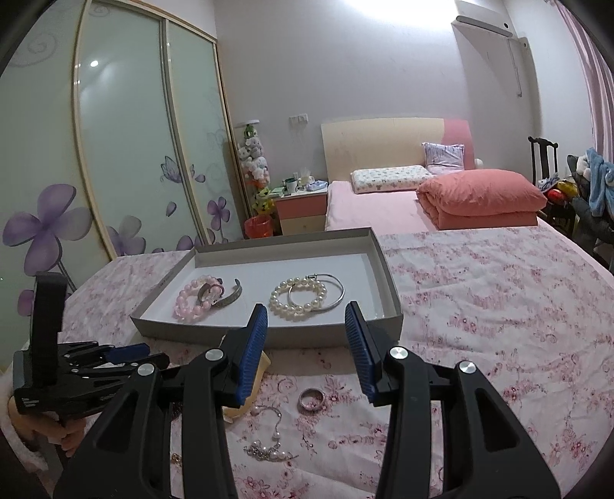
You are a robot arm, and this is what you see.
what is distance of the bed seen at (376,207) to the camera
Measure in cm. About 141.6 cm.
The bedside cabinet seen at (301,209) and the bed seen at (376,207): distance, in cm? Straight line: 75.5 cm.
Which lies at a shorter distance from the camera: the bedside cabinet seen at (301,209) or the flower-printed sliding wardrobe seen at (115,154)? Should be the flower-printed sliding wardrobe.
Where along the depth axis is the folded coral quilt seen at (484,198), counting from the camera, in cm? It's 87.2 cm away.
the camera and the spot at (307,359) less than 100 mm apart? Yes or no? No
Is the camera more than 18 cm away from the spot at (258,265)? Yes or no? Yes
